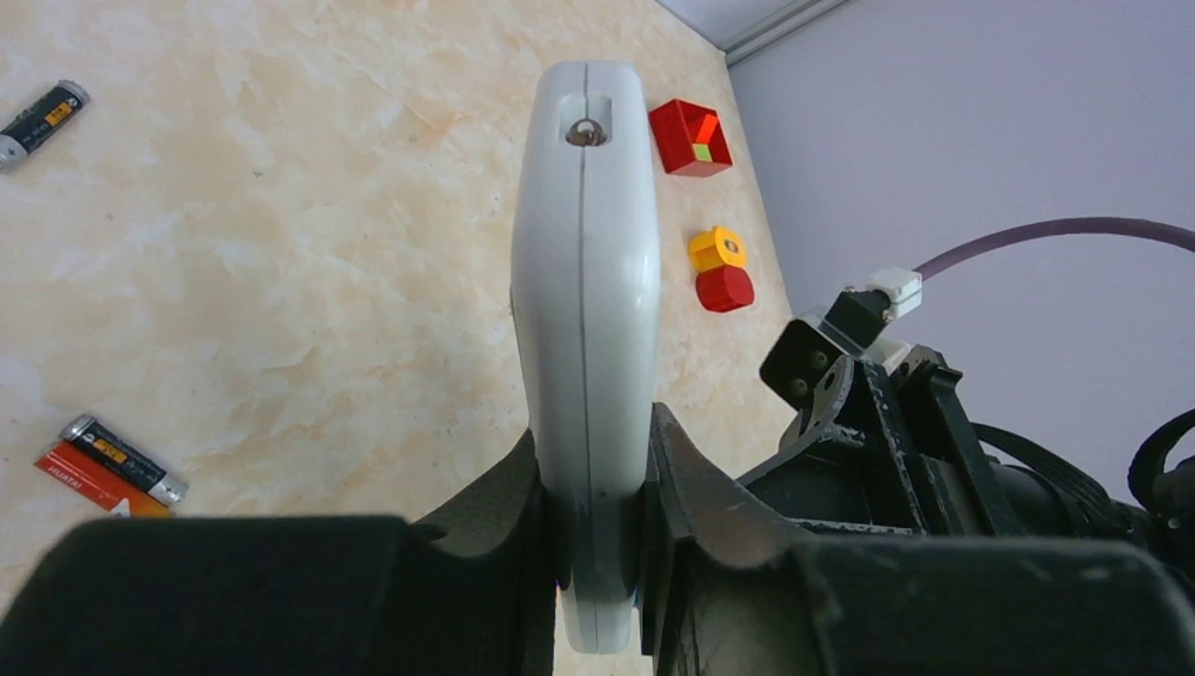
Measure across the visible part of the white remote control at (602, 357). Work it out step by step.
Physical size ≈ 1.7 cm
Opposite edges: (520, 357), (654, 357)
Size in the image = 654 - 520 = 134 px
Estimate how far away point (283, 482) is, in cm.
25.5
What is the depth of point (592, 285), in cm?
6.8
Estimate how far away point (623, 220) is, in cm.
6.9
